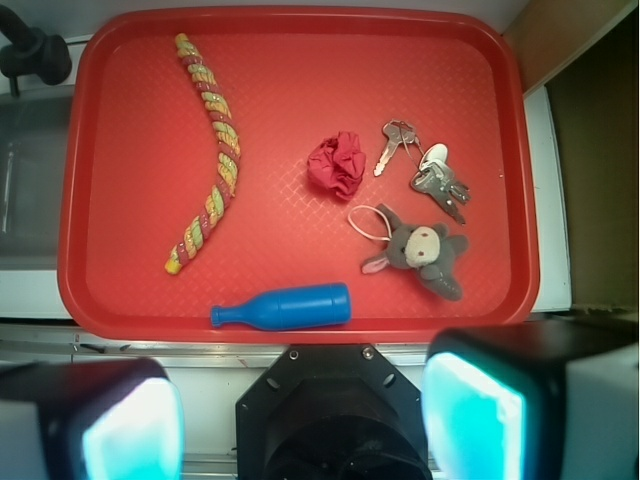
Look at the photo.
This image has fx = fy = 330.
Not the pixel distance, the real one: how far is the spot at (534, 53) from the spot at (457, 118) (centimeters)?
9.2 centimeters
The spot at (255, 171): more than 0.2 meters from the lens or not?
yes
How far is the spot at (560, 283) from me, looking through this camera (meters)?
0.294 meters
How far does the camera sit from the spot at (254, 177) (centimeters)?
28.4 centimeters
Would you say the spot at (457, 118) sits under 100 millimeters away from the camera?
no
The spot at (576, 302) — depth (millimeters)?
290 millimeters
